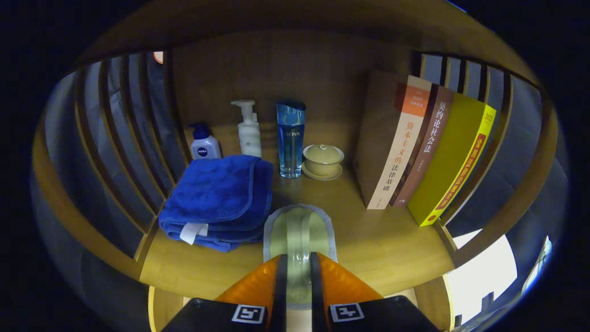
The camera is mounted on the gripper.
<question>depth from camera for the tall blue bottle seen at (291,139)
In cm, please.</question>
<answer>36.3</answer>
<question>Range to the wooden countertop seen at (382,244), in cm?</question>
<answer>26.4</answer>
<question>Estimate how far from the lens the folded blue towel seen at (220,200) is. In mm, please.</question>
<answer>262</answer>
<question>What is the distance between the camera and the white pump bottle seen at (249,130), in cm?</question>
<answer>36.7</answer>
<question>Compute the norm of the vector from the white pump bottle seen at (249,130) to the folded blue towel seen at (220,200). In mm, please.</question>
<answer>177</answer>
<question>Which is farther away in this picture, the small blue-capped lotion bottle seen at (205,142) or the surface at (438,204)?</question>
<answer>small blue-capped lotion bottle seen at (205,142)</answer>
